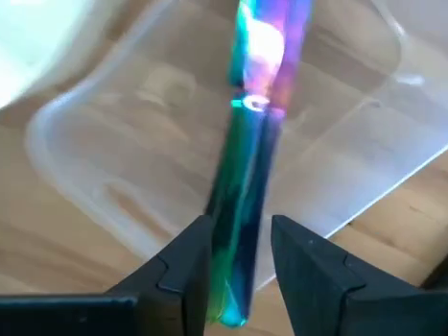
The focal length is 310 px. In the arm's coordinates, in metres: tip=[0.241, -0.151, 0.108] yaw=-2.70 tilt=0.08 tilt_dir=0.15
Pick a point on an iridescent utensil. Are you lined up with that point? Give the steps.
Iridescent utensil: pixel (250, 144)
Spot straight below the gripper: (245, 179)
Gap right in the image ≈ 0.002 m
Gap up in the image ≈ 0.017 m
Image right, in the arm's axes = (cos(yaw), sin(yaw)) = (cos(-2.70), sin(-2.70)) = (-0.904, -0.427)
Image up, in the arm's axes = (-sin(yaw), cos(yaw)) = (0.427, -0.904)
Move = gap right * image right + gap up * image up = 0.002 * (-0.904, -0.427) + 0.017 * (0.427, -0.904) = (0.005, -0.016) m
New position = tip + move = (0.241, -0.151) + (0.005, -0.016) = (0.246, -0.167) m
Distance to move = sqrt(0.005^2 + (-0.016)^2) = 0.017 m
Lined up (within 0.02 m)? 0.017 < 0.02, so yes
